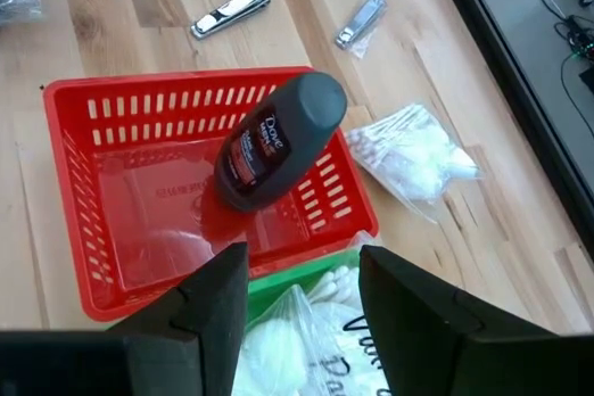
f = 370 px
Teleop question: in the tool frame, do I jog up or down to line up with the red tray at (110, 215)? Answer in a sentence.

In the gripper's frame, the vertical direction toward the red tray at (110, 215) is down.

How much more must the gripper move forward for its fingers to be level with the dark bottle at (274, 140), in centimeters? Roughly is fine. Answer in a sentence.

The forward distance from the fingertips along the gripper's pointing direction to the dark bottle at (274, 140) is 7 cm.

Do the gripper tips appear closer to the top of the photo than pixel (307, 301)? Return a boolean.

True.

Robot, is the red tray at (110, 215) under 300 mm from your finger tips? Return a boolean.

true

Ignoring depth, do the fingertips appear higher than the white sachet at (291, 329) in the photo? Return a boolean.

True.

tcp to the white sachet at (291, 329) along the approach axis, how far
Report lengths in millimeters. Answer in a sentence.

The remaining forward travel before the fingers are even with the white sachet at (291, 329) is 42 mm.

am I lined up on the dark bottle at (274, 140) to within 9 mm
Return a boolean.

false

